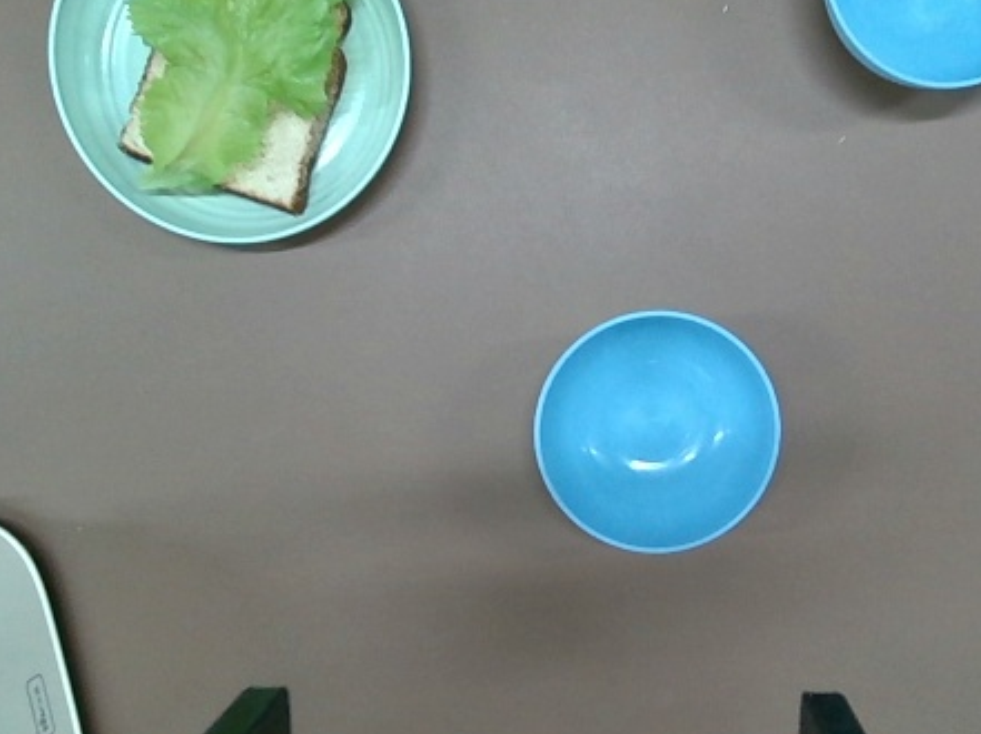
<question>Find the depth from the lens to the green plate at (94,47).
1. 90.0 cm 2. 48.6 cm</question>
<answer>2</answer>
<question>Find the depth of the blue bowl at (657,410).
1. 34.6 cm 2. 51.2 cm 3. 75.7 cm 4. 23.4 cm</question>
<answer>2</answer>
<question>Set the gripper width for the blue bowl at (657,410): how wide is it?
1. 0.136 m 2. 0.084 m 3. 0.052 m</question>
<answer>1</answer>
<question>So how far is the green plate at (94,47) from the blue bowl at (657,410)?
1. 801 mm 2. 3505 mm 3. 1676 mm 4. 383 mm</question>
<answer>4</answer>
